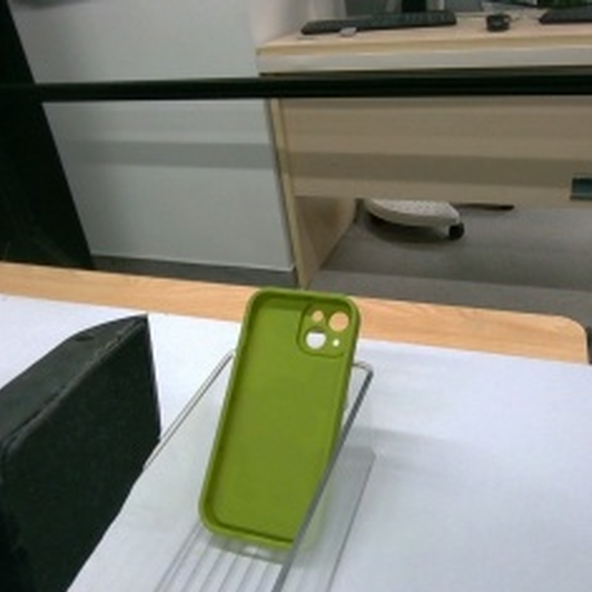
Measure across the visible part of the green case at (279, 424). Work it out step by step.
Actual size ≈ 15.2 cm
Edges: (251, 541), (311, 295)
Apparent size = √((311 - 251)² + (541 - 295)²) = 253 px
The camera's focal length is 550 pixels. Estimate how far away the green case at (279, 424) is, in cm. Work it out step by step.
Distance from the camera = focal length × actual size / apparent size = 550 × 15.2 / 253 = 33.0 cm
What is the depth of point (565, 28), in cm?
129.6
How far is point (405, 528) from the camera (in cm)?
32.0
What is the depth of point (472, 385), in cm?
42.2
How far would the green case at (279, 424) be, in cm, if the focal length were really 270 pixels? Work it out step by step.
Distance from the camera = focal length × actual size / apparent size = 270 × 15.2 / 253 = 16.2 cm
